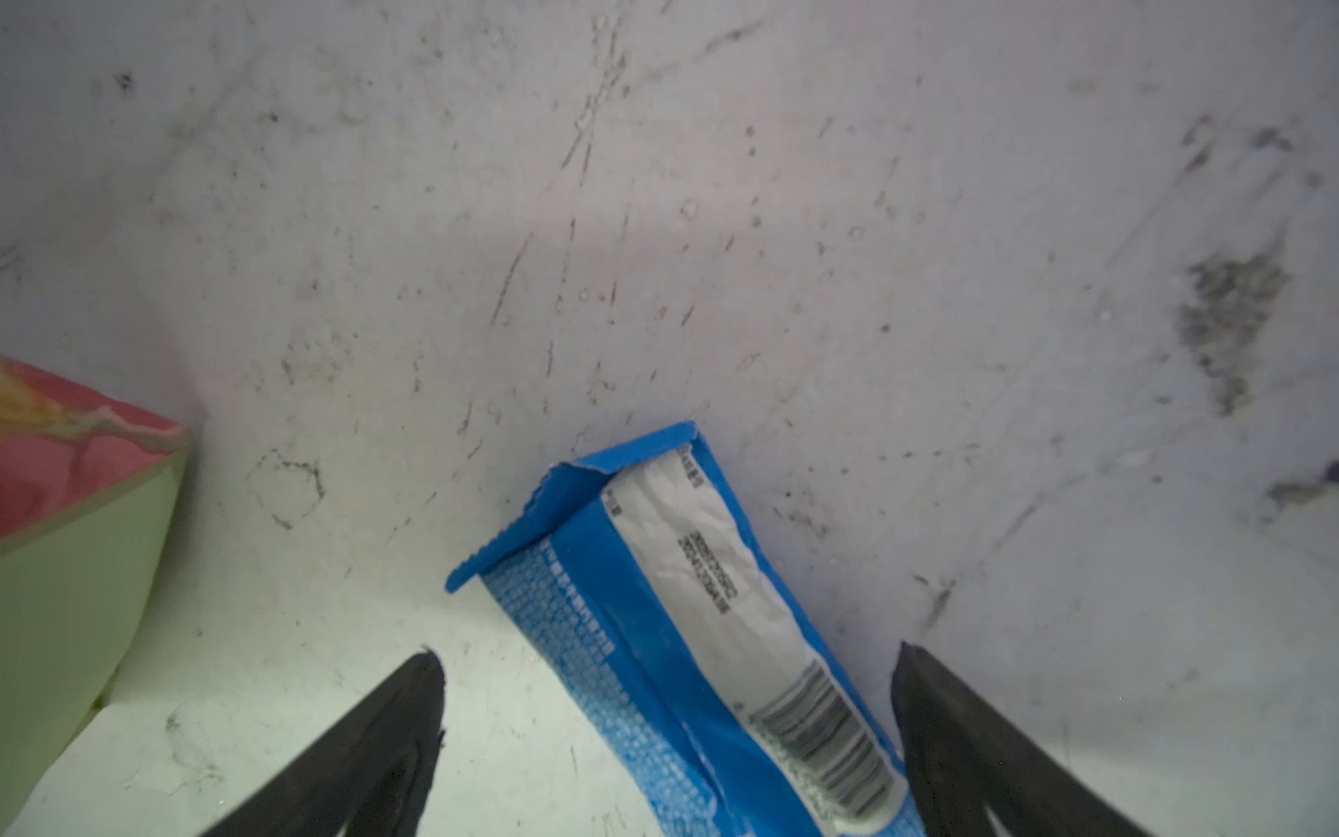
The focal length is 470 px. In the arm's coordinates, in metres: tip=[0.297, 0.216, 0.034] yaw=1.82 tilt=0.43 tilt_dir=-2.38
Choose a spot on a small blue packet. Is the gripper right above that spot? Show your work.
Small blue packet: pixel (696, 616)
Spot straight below the gripper: (658, 665)
Error right in the picture ~ 0.008 m
Error up in the picture ~ 0.010 m
Picture right, in the arm's axes = (cos(yaw), sin(yaw)) = (cos(1.82), sin(1.82)) = (-0.247, 0.969)
Picture up, in the arm's axes = (-sin(yaw), cos(yaw)) = (-0.969, -0.247)
Move = error right * picture right + error up * picture up = 0.008 * (-0.247, 0.969) + 0.010 * (-0.969, -0.247) = (-0.012, 0.005) m
Goal = tip + move = (0.297, 0.216) + (-0.012, 0.005) = (0.285, 0.221) m
Length of the move = sqrt((-0.012)**2 + 0.005**2) = 0.013 m
Lined up (within 0.02 m)? 0.013 < 0.02, so yes
